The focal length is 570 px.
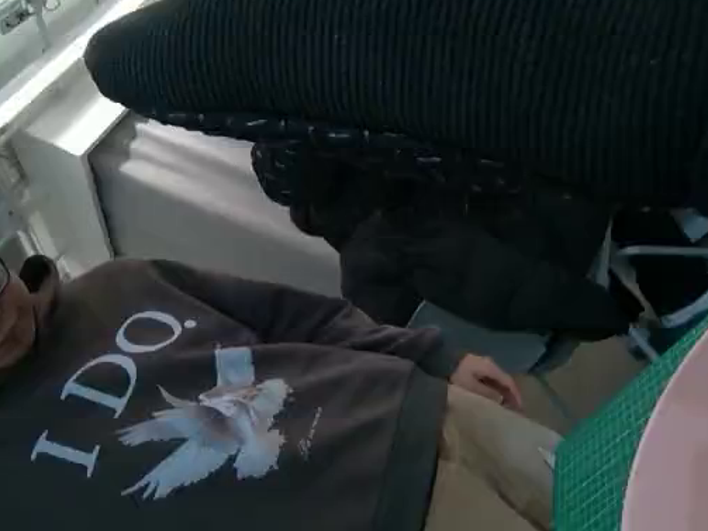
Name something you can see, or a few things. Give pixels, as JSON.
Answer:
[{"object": "seated person", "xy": [193, 438]}]

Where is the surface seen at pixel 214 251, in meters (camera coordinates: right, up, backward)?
(-0.817, 0.081, -3.311)

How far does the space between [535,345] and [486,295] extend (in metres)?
0.263

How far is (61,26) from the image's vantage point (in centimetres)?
301.0

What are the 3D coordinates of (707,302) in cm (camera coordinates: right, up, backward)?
(95.6, -10.0, -153.8)

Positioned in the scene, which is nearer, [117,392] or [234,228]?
[117,392]

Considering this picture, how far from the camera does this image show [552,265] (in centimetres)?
118.8

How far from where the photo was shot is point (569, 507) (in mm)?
454

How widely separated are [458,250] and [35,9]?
8.879 feet

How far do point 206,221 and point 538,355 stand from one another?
221.5cm

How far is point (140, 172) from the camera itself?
122.87 inches

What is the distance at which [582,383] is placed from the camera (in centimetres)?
195.3

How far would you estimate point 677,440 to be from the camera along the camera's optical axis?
246 mm

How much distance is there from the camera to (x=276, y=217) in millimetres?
3089

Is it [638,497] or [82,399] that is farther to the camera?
[82,399]

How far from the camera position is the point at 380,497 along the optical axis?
53.3 cm

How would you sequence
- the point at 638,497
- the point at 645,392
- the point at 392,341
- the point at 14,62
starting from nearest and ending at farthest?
the point at 638,497 < the point at 645,392 < the point at 392,341 < the point at 14,62

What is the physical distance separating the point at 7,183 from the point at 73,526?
3241mm
